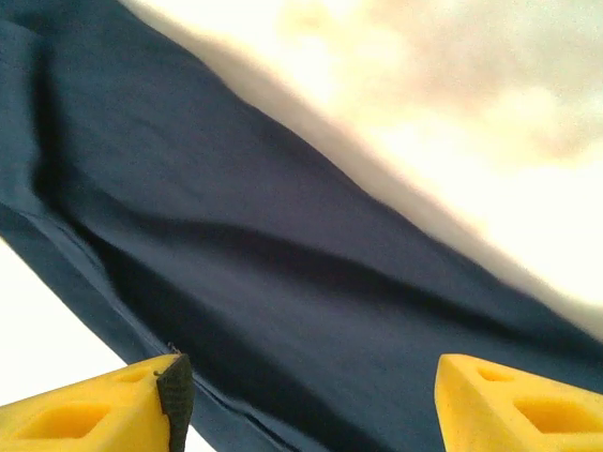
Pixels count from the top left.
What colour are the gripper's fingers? Yellow
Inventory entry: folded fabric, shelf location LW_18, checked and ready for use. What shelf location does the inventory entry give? LW_18
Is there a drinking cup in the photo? No, there is no cup in view.
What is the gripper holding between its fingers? Nothing
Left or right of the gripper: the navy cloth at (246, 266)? Easy: left.
